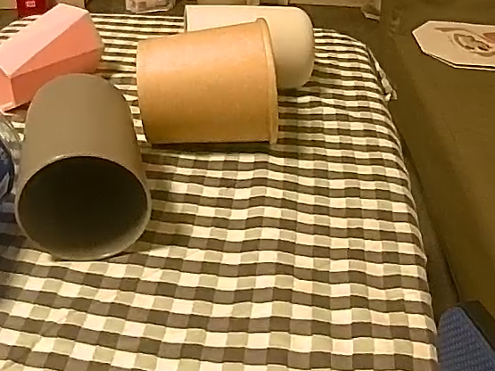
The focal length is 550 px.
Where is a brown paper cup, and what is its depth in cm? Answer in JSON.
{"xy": [203, 86], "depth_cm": 34.4}
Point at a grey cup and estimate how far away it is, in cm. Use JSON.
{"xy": [79, 195], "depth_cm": 32.3}
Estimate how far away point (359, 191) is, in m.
0.343
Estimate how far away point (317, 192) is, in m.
0.342
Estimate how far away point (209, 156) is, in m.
0.374
